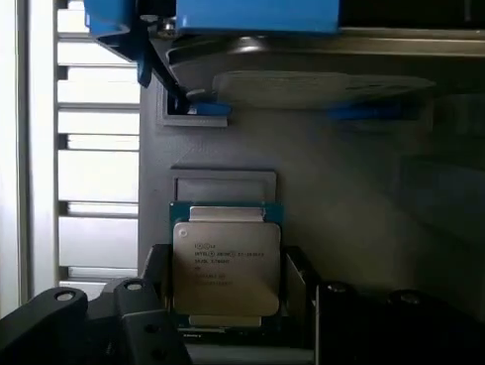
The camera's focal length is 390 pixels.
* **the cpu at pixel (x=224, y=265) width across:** 1.5 inches.
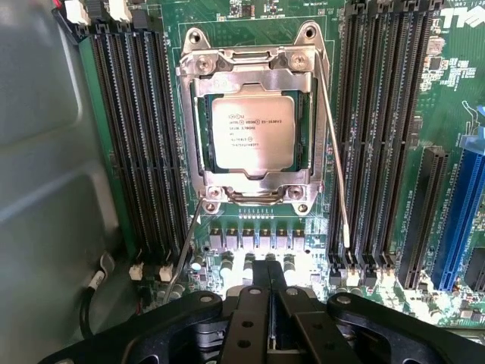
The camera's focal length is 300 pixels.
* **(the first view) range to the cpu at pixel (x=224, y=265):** 5.4 inches.
